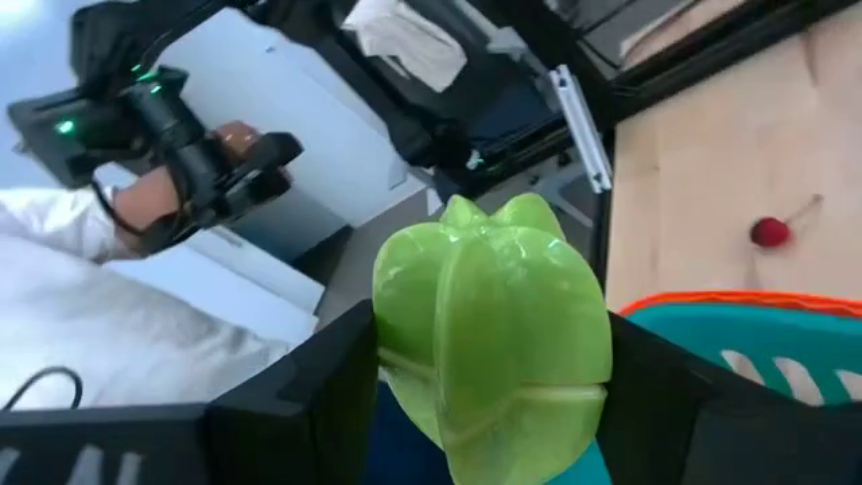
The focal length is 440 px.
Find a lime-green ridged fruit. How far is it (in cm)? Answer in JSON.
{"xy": [492, 314], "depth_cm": 8.1}
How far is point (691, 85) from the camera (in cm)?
48.6
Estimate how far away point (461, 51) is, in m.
1.634
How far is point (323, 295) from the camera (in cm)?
366.5
